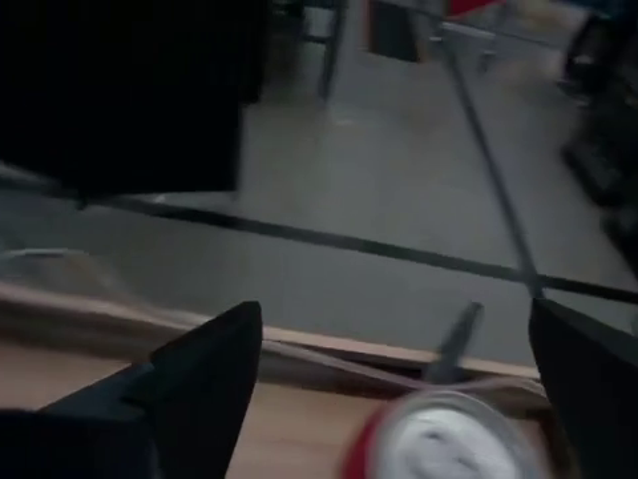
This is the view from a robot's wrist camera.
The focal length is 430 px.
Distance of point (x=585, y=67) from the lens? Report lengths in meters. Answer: 3.130 meters from the camera.
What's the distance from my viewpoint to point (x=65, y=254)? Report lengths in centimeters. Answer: 134.9 centimeters, roughly.
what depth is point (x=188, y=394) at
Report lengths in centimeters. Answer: About 6.9 centimeters.
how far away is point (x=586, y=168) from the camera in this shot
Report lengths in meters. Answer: 2.274 meters from the camera.
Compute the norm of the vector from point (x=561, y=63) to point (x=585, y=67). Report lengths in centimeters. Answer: Around 43.4 centimeters.
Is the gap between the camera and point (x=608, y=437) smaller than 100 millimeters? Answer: Yes.
